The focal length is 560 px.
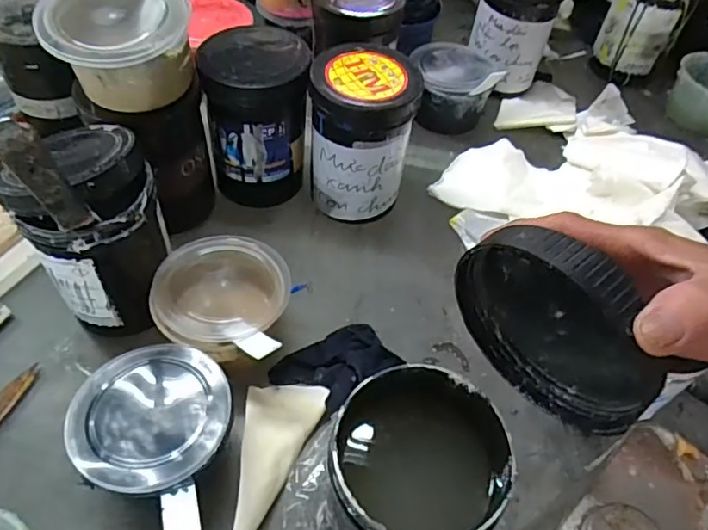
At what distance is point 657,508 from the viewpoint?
302mm

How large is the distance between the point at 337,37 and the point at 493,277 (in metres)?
0.43

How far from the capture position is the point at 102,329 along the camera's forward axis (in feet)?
1.65

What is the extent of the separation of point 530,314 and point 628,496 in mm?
111

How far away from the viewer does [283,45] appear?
1.777 ft

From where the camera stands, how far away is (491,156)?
68.9 centimetres

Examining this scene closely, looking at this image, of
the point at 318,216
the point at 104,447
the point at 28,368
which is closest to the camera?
the point at 104,447

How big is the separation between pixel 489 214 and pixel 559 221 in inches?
13.69

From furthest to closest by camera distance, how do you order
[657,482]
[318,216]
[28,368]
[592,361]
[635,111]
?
1. [635,111]
2. [318,216]
3. [28,368]
4. [657,482]
5. [592,361]

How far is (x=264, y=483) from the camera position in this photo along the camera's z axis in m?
0.43

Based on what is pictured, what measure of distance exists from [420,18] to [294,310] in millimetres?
440

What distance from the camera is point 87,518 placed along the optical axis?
16.77 inches

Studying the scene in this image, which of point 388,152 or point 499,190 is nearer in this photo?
point 388,152

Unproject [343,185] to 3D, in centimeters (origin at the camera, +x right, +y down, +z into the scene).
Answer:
(-1.1, -8.2, 57.8)

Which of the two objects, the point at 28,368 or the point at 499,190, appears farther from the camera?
the point at 499,190

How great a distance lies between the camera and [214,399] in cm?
42.2

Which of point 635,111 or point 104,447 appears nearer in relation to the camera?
point 104,447

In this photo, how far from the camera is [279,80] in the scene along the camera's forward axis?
20.47 inches

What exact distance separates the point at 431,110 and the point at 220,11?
0.990 feet

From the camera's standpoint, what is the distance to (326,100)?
511mm

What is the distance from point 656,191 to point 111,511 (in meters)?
0.61

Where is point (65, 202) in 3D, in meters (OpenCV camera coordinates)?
(-0.185, -0.040, 0.361)

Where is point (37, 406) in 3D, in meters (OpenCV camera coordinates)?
(-0.265, 0.118, 0.471)
